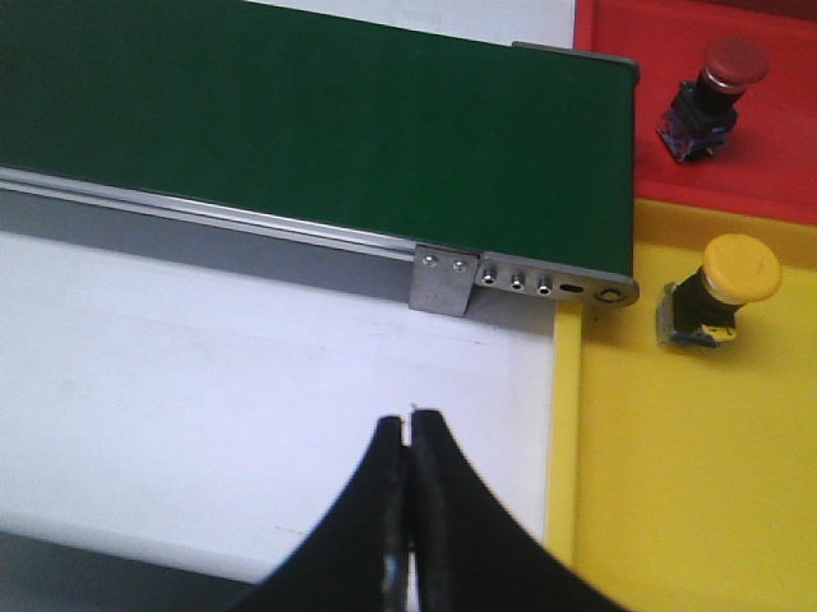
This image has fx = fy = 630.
### After the wrist spins the camera 360 degrees about its viewing axis, where does the red tray at column 761, row 175 appear, right or left?
right

### Would it be wrong to say the gripper is to the left of the yellow button at column 742, row 268 in the wrist camera image?
no

### Suppose a check flags an error unless the yellow button at column 742, row 268 sits left of the gripper from the camera's view. Would the check pass?
no

